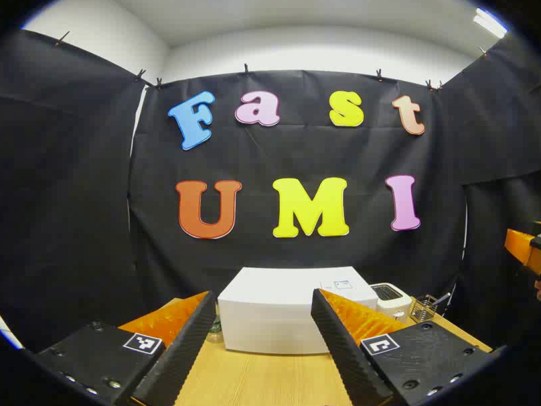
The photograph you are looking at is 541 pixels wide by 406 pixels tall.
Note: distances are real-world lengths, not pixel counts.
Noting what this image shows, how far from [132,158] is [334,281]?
108.1 centimetres

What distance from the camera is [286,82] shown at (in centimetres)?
98.0

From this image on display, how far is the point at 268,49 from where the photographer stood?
3.380ft

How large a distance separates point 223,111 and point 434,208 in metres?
1.192

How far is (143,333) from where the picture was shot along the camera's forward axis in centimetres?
7.5

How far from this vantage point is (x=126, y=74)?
75.7 centimetres

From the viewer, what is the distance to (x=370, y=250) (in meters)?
0.859

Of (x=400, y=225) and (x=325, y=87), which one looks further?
(x=325, y=87)

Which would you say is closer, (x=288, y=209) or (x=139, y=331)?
(x=139, y=331)

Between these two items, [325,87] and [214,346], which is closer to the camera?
[214,346]

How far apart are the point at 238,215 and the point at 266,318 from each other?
22.27 inches

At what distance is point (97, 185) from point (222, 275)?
2.391 ft

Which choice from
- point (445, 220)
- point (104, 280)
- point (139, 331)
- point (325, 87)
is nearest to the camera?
point (139, 331)

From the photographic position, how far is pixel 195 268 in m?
0.897

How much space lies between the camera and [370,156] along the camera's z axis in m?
0.915

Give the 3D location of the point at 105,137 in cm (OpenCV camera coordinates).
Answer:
(-76.2, -34.2, 72.8)

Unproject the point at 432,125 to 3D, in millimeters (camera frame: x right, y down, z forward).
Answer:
(904, -484, 869)

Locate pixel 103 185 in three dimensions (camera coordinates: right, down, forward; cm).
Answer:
(-74.2, -8.6, 73.9)

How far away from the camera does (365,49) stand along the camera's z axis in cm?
100.0

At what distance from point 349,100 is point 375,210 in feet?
2.166

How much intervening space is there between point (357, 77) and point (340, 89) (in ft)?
0.574

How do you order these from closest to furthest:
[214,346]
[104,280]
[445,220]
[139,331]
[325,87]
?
[139,331], [214,346], [104,280], [445,220], [325,87]

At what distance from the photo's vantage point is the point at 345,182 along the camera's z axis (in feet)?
3.052
